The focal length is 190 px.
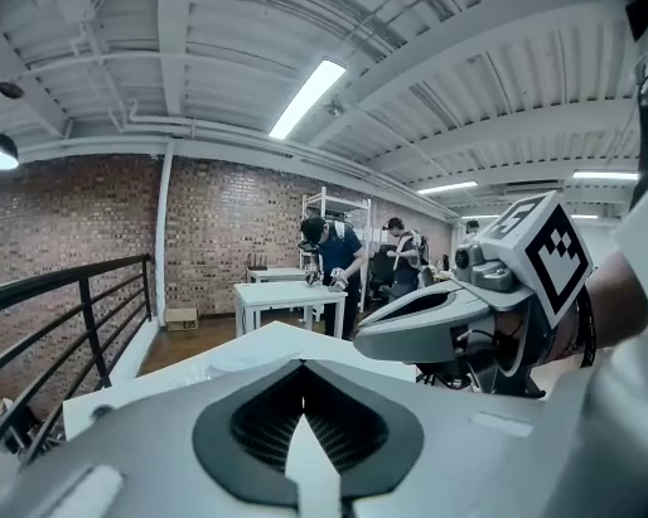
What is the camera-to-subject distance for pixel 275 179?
2.83 metres

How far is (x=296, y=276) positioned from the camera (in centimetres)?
251.6

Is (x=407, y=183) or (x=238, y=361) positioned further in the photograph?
(x=407, y=183)

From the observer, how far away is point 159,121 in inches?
55.96

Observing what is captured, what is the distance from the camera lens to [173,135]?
74.48 inches

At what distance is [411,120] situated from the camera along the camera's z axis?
2228mm

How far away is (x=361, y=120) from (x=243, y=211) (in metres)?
2.08

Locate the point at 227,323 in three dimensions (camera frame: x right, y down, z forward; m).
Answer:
(-1.331, 0.899, 2.369)

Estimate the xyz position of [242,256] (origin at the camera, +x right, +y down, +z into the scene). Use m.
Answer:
(-1.184, -0.043, 2.636)

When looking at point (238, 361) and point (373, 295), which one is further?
point (373, 295)

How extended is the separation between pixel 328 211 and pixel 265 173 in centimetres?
114.8

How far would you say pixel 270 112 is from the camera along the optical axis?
211.4 cm

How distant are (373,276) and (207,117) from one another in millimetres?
3502

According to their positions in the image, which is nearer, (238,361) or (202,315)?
(238,361)

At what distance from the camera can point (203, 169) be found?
2230 mm

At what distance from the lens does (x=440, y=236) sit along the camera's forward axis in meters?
5.51

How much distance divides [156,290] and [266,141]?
7.936 ft

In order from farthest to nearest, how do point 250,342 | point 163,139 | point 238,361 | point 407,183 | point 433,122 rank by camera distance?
point 407,183 → point 433,122 → point 163,139 → point 250,342 → point 238,361

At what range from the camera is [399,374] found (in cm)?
48.2

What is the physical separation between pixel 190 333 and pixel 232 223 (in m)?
1.59

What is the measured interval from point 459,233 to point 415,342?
610.7 centimetres

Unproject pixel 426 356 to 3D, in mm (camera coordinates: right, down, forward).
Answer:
(78, 71, 125)

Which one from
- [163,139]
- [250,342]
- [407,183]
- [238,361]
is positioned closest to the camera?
[238,361]
